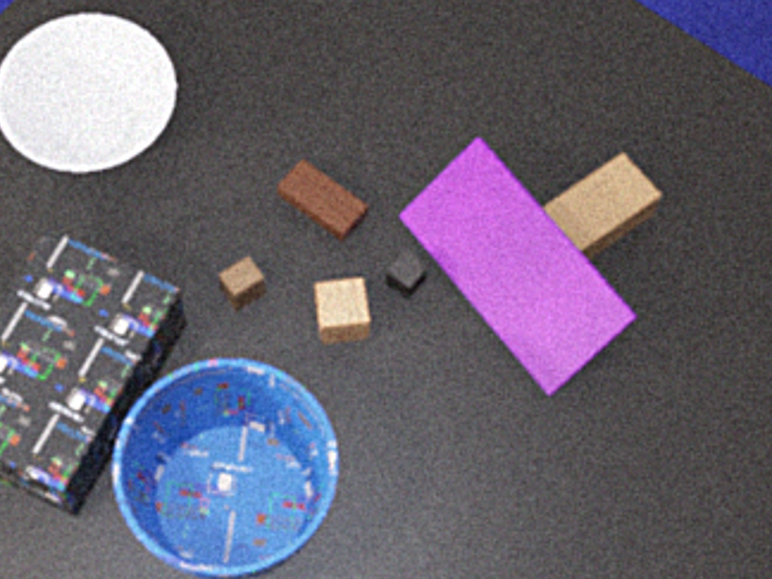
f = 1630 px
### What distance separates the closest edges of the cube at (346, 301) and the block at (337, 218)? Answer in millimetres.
45

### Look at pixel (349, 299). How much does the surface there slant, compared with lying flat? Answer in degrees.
0

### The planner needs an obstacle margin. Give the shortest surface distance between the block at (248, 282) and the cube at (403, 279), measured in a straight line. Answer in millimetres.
89

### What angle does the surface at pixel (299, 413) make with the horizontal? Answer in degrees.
80

